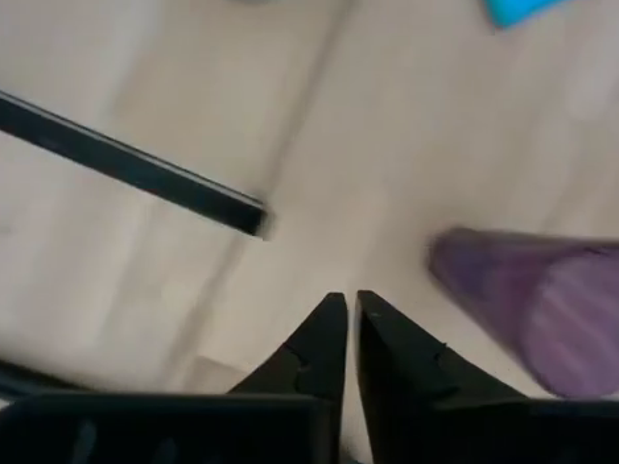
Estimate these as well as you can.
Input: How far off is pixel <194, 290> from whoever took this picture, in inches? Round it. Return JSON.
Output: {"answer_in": 14}
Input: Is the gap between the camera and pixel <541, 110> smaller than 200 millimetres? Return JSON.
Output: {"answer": false}
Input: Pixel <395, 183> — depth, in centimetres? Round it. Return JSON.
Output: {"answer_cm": 36}
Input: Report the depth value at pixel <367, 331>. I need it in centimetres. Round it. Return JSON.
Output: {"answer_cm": 8}
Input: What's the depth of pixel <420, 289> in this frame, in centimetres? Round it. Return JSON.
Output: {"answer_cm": 37}
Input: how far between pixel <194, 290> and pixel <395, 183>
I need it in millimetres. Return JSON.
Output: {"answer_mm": 187}
